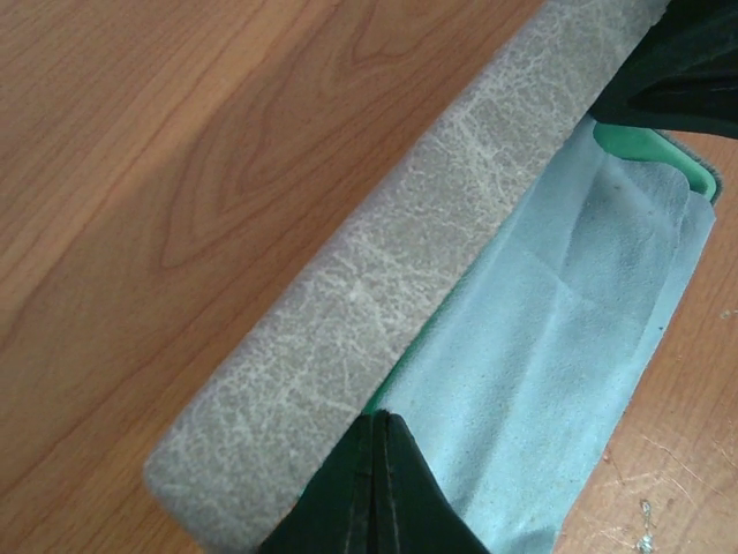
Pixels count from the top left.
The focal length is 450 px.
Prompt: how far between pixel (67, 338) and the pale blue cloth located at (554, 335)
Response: 0.144 m

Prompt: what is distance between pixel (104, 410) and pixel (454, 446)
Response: 0.099 m

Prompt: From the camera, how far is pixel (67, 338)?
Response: 0.129 m

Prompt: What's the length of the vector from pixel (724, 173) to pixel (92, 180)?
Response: 0.227 m

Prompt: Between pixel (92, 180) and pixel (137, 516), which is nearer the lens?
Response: pixel (137, 516)

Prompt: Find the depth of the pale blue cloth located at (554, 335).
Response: 0.138 m

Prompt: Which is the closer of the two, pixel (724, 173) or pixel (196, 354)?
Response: pixel (196, 354)

